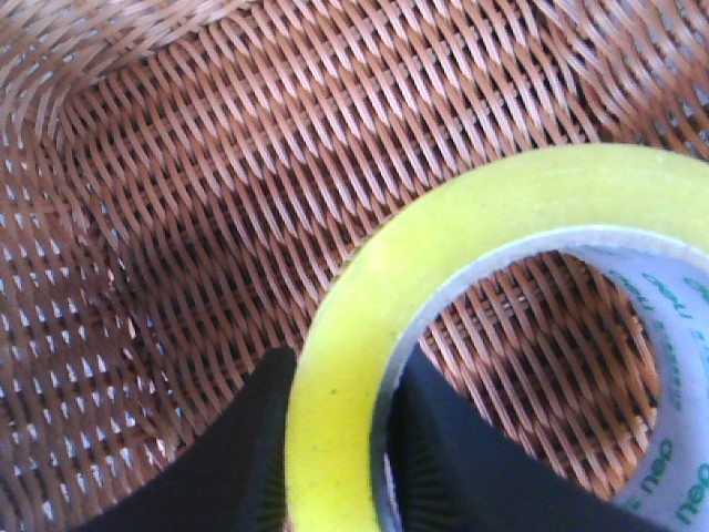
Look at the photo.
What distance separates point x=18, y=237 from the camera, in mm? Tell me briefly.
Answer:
It's roughly 174mm from the lens.
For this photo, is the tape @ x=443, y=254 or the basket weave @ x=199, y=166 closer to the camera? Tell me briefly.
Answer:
The closer one is the tape.
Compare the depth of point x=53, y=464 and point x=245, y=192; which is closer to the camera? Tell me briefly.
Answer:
The closer one is point x=53, y=464.
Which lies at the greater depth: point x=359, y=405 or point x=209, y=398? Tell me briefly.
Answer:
Point x=209, y=398.
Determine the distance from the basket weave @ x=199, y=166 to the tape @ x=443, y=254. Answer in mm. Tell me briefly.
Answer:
~126mm
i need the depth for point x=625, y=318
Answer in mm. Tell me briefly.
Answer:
Roughly 171mm from the viewpoint.
